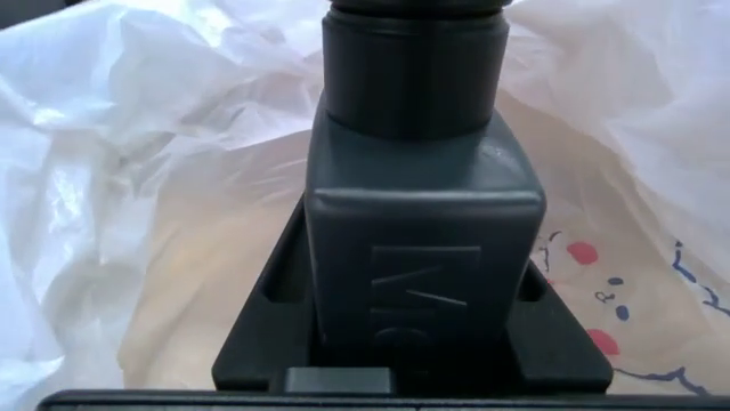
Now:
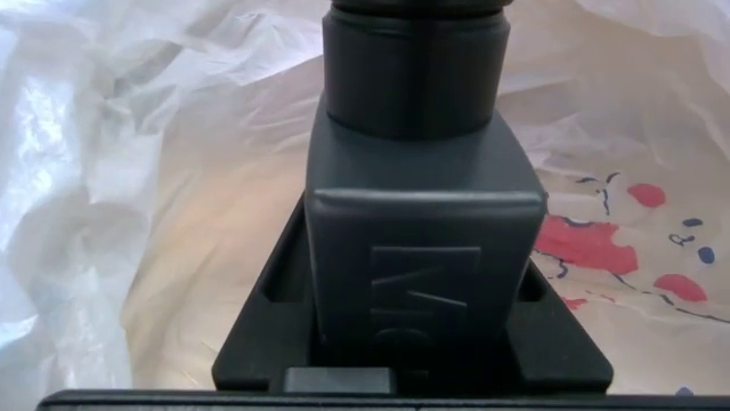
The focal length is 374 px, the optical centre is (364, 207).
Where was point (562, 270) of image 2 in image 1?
hidden
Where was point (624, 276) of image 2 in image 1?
hidden
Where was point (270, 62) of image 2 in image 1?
[254, 136]
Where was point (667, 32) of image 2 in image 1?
[582, 131]
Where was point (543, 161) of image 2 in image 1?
hidden
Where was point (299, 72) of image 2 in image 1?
[279, 142]
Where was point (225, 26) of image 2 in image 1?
[215, 114]
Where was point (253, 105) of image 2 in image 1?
[238, 168]
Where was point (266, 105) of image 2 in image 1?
[249, 167]
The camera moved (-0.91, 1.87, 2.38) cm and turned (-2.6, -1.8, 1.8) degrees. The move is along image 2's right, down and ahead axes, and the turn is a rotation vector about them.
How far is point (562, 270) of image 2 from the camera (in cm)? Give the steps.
In image 1: hidden, so can't triangulate
Estimated depth ~ 15.4 cm
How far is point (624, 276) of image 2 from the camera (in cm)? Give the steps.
In image 1: hidden, so can't triangulate
Estimated depth ~ 15.0 cm
